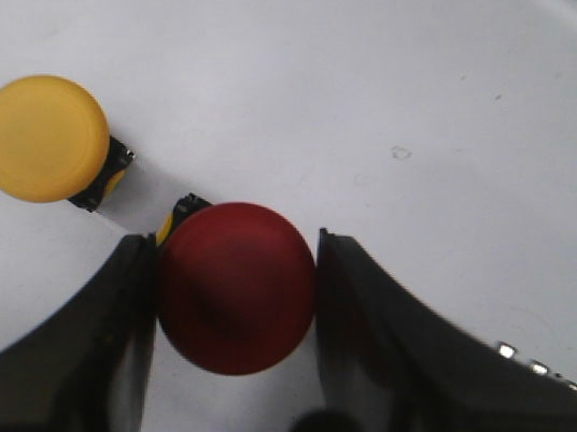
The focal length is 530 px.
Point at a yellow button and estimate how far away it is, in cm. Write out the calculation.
Pixel: (42, 128)
Opposite edges: (43, 75), (43, 201)
Size in pixels = 201 - 75 = 126 px
Real size ≈ 3.8 cm
Depth = focal length * real size / size in pixels = 530 * 3.8 / 126 = 16.0 cm
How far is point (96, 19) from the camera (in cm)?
24.1
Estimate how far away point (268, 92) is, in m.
0.25
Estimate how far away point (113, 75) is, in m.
0.24
